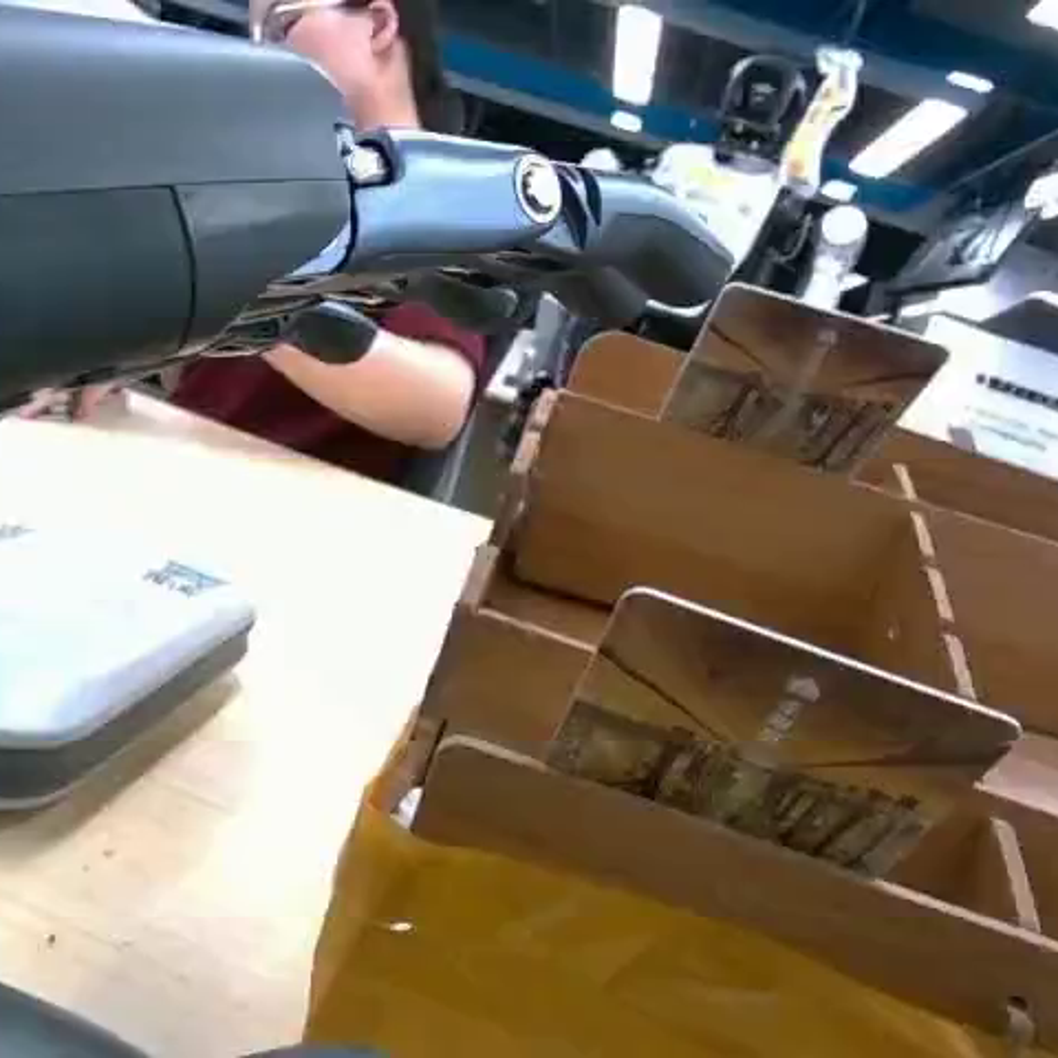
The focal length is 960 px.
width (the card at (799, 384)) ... 5.0 centimeters
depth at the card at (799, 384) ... 21.9 centimeters
